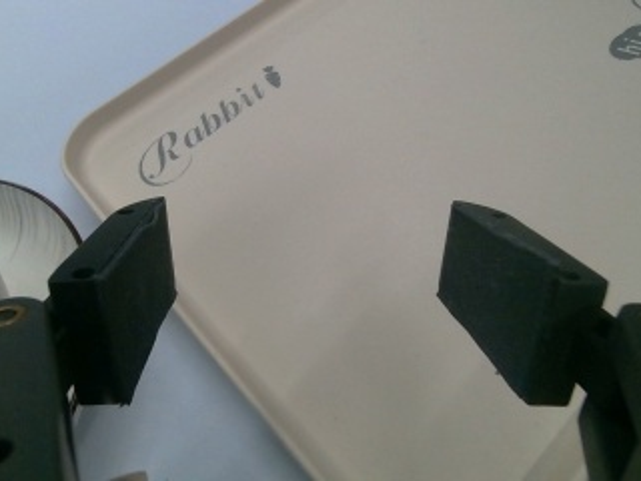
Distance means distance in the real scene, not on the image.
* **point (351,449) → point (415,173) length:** 12.4 cm
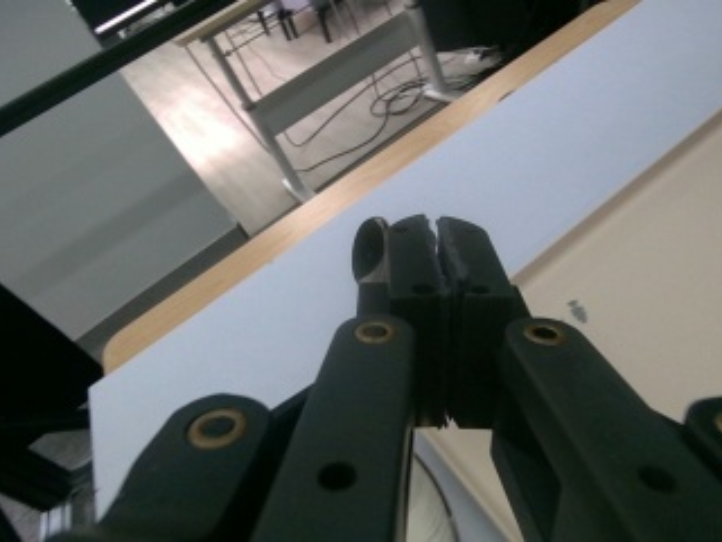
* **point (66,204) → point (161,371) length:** 145.8 cm
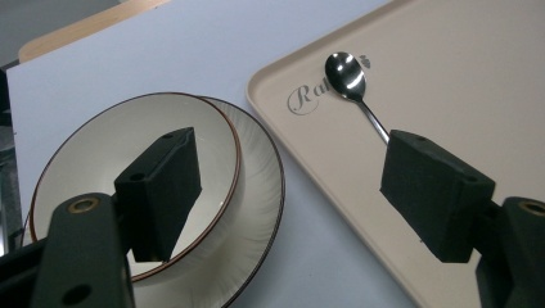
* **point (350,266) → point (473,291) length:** 7.1 cm
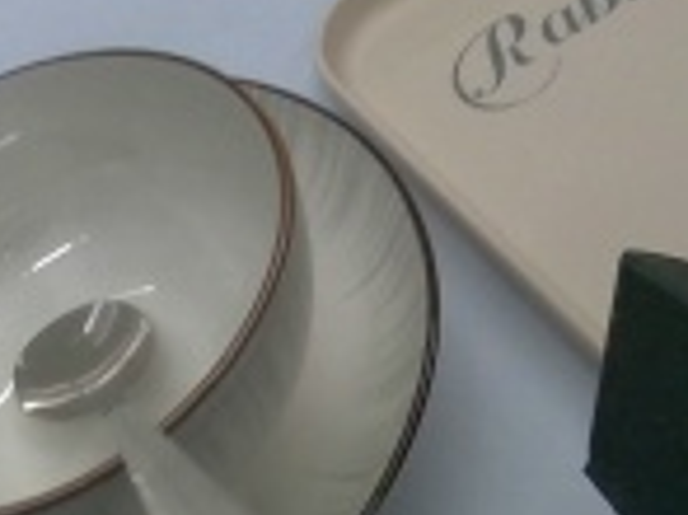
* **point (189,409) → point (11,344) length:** 9.0 cm
